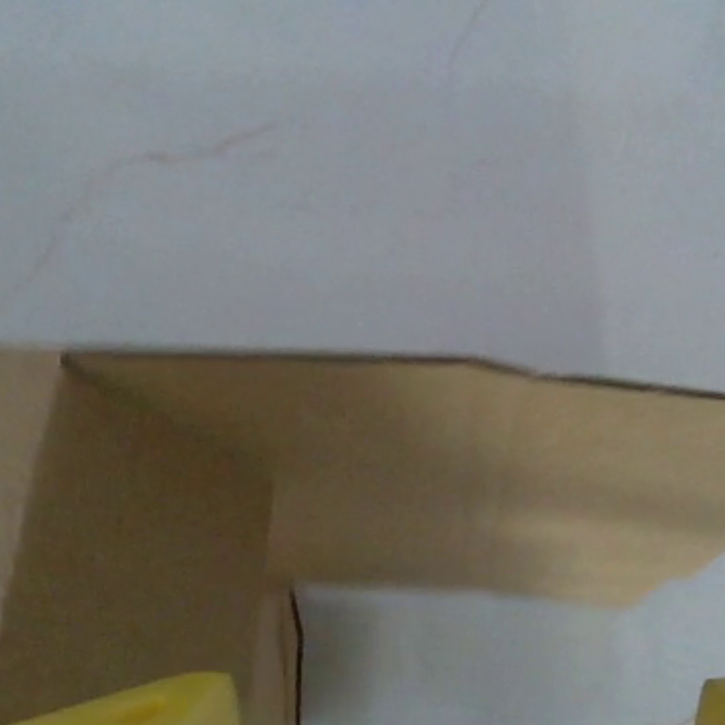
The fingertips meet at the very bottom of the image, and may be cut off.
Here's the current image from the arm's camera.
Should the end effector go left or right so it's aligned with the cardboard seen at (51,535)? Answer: left
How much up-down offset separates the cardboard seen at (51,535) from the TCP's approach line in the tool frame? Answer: up by 1.2 centimeters
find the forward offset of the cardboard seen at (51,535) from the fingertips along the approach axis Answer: approximately 1.8 centimeters
